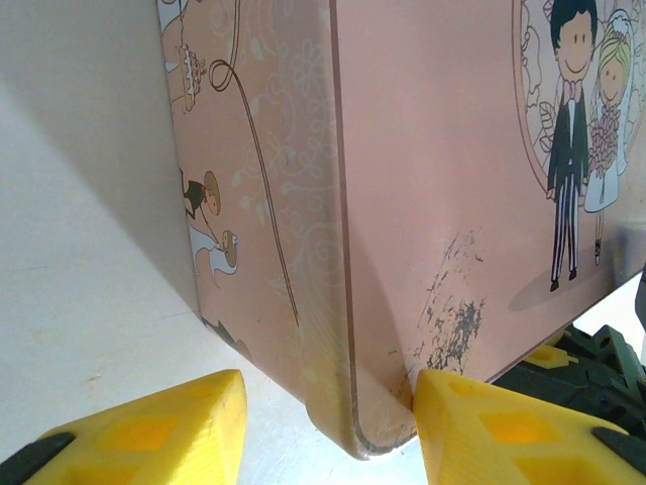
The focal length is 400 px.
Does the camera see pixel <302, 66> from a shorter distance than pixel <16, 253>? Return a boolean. true
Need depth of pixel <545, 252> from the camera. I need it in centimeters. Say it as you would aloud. thirteen centimetres
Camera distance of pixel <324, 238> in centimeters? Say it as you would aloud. eight centimetres
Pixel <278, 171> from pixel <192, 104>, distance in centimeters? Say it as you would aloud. five centimetres
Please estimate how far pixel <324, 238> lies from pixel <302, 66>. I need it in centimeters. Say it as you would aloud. three centimetres
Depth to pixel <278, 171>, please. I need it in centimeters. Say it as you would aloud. nine centimetres
